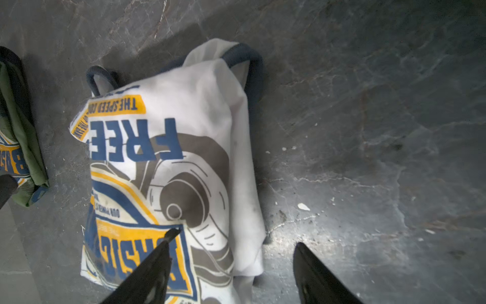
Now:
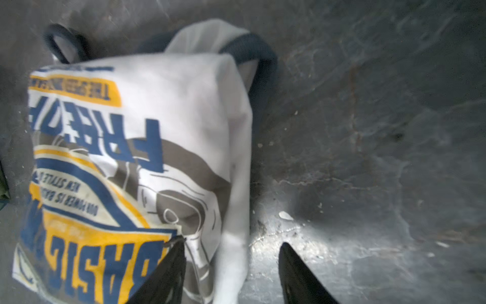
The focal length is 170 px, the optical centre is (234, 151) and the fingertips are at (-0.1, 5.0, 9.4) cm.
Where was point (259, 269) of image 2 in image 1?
[279, 250]
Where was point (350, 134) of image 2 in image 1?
[359, 143]
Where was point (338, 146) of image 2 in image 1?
[349, 152]
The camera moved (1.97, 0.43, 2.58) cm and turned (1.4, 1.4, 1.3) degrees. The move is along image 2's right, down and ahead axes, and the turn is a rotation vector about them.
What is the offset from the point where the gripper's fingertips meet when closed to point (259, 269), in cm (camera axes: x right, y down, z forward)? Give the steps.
In image 1: (279, 250)
Lens distortion: small
Without the rotation = (279, 250) rotated by (-1.4, -1.4, -1.3) degrees = (277, 254)
Disparity in x = 277 - 259 = 18 px
Pixels from centre = 277 - 234 = 43 px
Depth = (focal length · move right - pixels from centre · move ahead) / disparity = (170 · 1.97 - 43 · 2.58) / 18 = (334.9 - 110.94) / 18 = 223.96 / 18 = 12.4 cm
Right of the camera ≈ 1.9 cm
Down from the camera ≈ 8.0 cm
Offset = (right, down, depth) - fingertips = (1.9, 8.0, 12.4) - (-0.1, 5.0, 9.4) = (2.0, 3.0, 3.0) cm
Between the fingers? no
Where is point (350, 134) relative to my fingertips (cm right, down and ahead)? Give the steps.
In image 1: (359, 143)
Lens distortion: small, but non-square pixels can throw off triangulation
Estimated depth ≈ 9.2 cm
Right of the camera = (x - centre x) · depth / focal length = (350 - 234) · 9.2 / 170 = 6.3 cm
Down from the camera = (y - centre y) · depth / focal length = (134 - 151) · 9.2 / 170 = -0.9 cm
Offset = (right, down, depth) - fingertips = (6.3, -0.9, 9.2) - (-0.1, 5.0, 9.4) = (6.4, -5.9, -0.2) cm
Between the fingers? no
